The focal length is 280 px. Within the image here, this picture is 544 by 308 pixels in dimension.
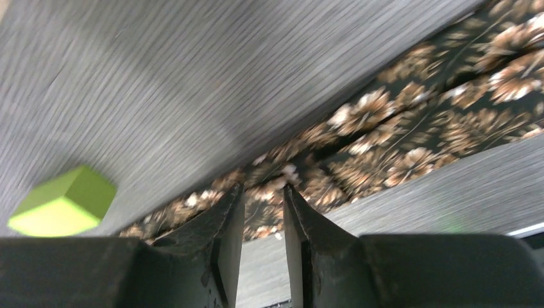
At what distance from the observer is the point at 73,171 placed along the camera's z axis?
0.511 ft

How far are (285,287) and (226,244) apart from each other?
0.199 metres

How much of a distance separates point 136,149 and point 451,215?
0.196m

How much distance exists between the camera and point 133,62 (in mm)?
114

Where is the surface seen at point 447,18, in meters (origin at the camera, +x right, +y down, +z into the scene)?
(0.065, -0.050, 0.099)

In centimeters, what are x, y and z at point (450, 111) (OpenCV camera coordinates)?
(7.6, -1.9, 11.5)

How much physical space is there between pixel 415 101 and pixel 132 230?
0.191m

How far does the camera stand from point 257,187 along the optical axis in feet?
0.499

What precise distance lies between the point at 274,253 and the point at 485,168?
149 millimetres

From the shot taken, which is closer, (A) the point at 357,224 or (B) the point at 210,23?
(B) the point at 210,23

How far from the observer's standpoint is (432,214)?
7.04 inches

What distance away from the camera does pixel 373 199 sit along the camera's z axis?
0.557 feet

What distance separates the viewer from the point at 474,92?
11.0 cm

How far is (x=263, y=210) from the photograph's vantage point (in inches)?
6.43

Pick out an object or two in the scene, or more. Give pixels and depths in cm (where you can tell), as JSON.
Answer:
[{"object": "green block", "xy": [61, 202], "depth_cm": 13.9}, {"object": "tie", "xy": [410, 128]}]

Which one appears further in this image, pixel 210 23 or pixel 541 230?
pixel 541 230

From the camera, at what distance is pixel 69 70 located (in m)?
0.117
